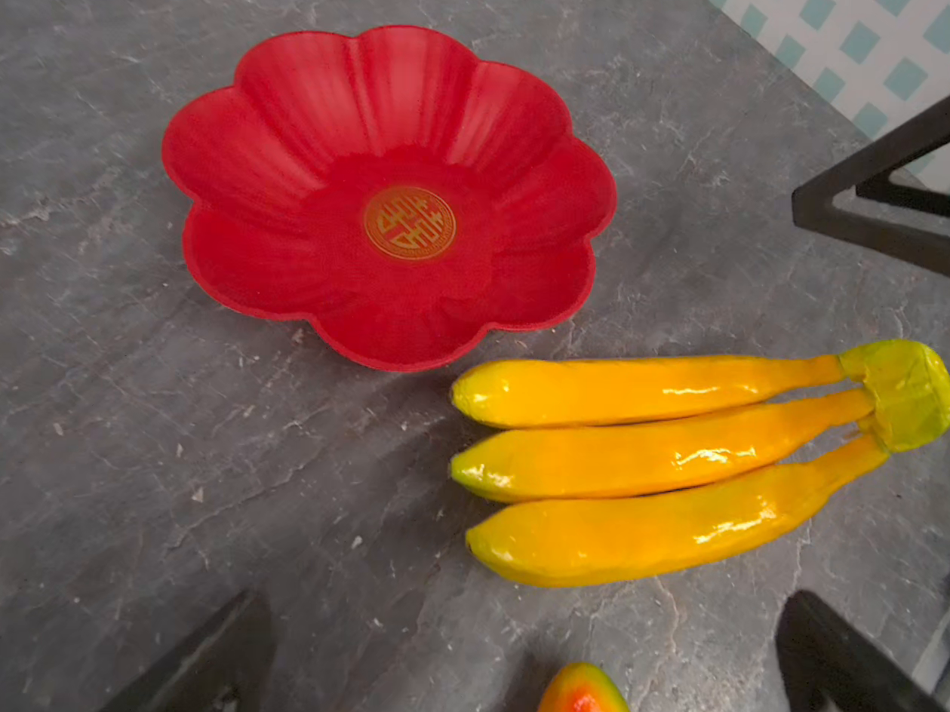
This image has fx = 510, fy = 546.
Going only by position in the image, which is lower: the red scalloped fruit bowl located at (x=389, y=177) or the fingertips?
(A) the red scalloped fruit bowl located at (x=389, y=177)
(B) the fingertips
B

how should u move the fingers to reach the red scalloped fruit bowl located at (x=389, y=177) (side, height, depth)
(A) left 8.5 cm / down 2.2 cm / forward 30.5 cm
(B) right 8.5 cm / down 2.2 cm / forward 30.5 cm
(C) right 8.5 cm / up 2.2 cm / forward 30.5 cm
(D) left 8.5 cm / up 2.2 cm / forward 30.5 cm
D

